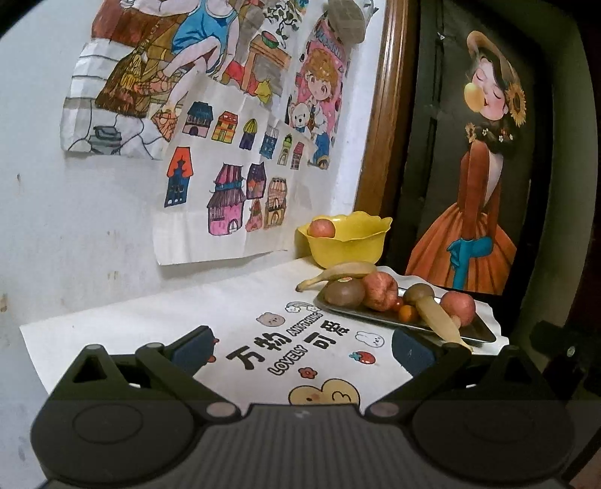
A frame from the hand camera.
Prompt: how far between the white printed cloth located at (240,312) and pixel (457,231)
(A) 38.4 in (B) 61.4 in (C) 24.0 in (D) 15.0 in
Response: A

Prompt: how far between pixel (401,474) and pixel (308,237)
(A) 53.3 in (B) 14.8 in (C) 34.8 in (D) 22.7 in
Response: D

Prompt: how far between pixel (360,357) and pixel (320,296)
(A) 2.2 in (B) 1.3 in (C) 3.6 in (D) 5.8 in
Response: D

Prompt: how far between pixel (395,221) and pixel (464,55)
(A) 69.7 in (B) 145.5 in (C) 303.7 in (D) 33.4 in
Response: D

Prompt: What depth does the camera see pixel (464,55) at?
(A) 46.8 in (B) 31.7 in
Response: B

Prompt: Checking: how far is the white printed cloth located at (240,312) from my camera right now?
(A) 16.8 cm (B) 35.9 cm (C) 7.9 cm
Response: B

